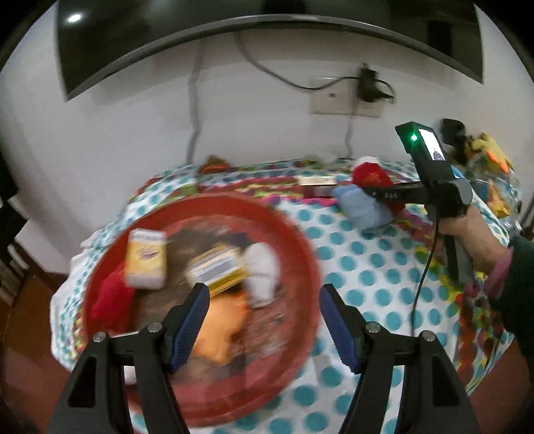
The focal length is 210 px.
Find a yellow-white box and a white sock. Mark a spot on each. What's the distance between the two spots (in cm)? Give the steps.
Yellow-white box: pixel (147, 260), depth ≈ 23.4 cm
White sock: pixel (263, 270), depth ≈ 22.2 cm
Offset in the image plane ≈ 15.1 cm
Depth offset = 23.4 − 22.2 = 1.2 cm
Total distance = √(offset in the image plane² + depth offset²) = √(15.1² + 1.2²) = 15.1 cm
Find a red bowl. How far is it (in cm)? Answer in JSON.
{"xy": [294, 240], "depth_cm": 25.3}
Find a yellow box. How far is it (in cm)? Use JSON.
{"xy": [217, 270], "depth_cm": 17.8}
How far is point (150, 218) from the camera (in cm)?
30.9
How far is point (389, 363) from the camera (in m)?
0.050
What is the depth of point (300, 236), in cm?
24.1
